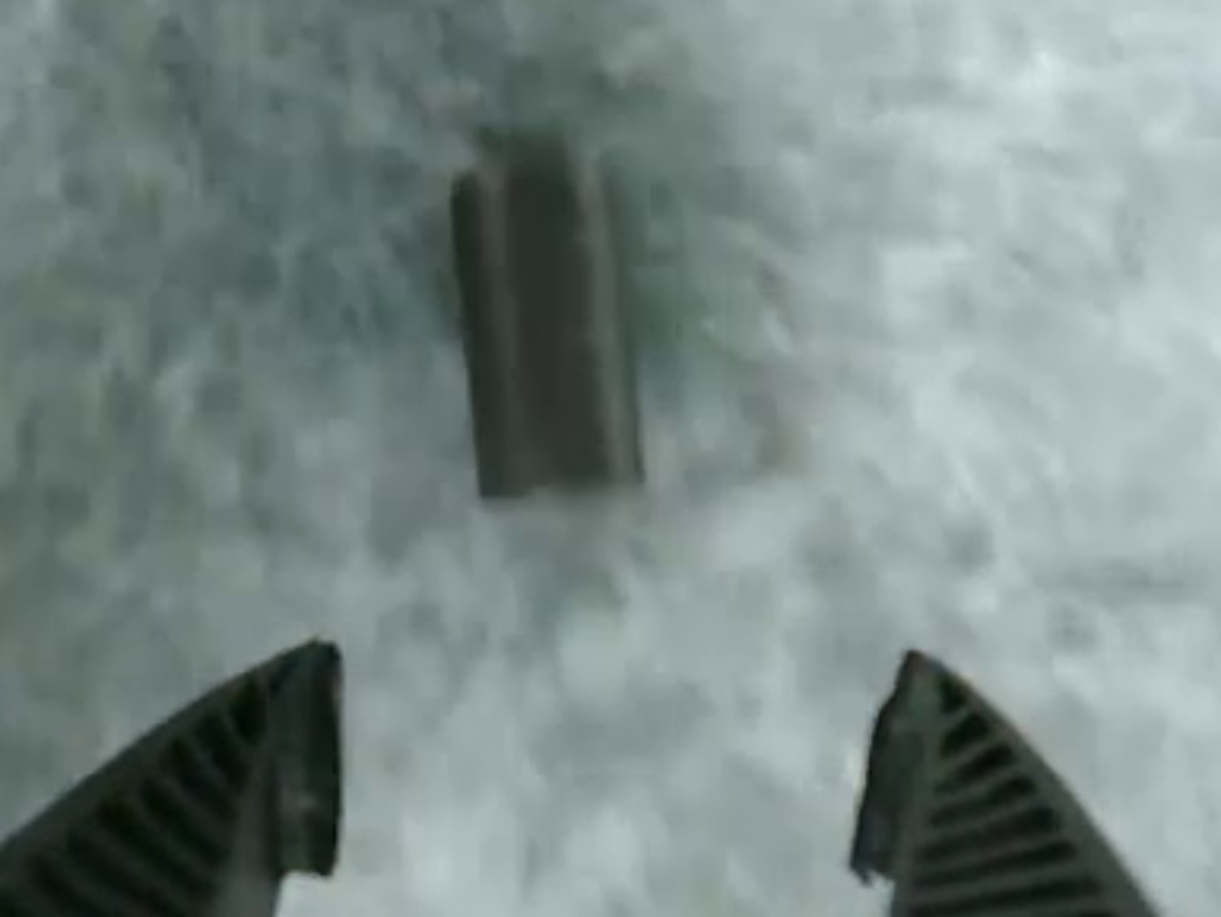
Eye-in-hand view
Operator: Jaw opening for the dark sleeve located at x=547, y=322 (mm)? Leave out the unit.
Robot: 17
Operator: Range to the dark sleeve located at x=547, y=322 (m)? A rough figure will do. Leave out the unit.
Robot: 0.15
